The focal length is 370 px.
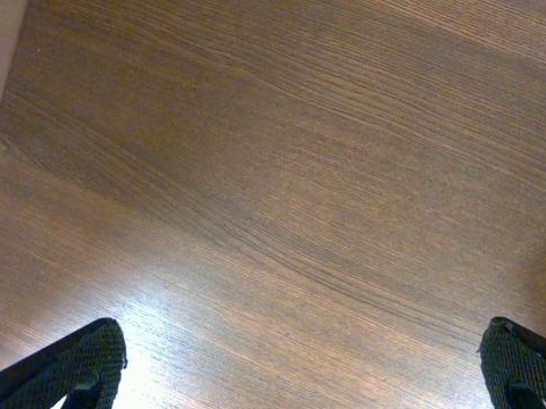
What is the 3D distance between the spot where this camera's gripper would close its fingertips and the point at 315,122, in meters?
0.290

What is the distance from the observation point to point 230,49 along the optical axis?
37.5 cm

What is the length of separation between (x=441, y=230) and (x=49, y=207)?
42.3 cm

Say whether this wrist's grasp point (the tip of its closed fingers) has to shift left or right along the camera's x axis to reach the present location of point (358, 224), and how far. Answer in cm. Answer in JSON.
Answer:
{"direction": "right", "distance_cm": 7.6}

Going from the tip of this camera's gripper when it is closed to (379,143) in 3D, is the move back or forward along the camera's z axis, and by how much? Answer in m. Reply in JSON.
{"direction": "forward", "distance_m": 0.251}

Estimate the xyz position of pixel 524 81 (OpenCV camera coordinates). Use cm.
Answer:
(22.7, -11.2, 31.1)

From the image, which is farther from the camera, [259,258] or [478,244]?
[259,258]

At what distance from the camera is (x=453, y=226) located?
0.334 metres

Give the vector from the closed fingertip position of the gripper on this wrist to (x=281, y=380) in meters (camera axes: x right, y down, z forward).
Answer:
(0.001, 0.150, 0.291)

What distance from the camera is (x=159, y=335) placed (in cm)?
41.6

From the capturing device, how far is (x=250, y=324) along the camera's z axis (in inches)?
15.33

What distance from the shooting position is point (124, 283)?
42.2cm

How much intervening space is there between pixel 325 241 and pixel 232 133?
144 mm

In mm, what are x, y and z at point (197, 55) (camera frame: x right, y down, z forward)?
(-76, -152, 384)

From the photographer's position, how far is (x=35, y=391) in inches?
2.73

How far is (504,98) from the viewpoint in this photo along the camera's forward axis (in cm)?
31.6

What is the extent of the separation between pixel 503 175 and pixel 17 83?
52.0 centimetres

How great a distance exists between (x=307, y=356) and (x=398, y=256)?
0.457 feet

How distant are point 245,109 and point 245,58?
0.051 metres

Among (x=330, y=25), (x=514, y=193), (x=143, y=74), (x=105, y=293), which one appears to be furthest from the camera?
(x=105, y=293)

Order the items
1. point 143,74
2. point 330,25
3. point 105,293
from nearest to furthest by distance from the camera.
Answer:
point 330,25 < point 143,74 < point 105,293

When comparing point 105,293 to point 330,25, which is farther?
point 105,293

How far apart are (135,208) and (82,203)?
6.5 cm

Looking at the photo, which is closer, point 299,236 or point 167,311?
point 299,236

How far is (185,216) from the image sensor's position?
1.307 feet

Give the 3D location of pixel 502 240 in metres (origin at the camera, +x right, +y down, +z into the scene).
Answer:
(0.214, 0.033, 0.324)

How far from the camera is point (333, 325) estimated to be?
0.368 meters
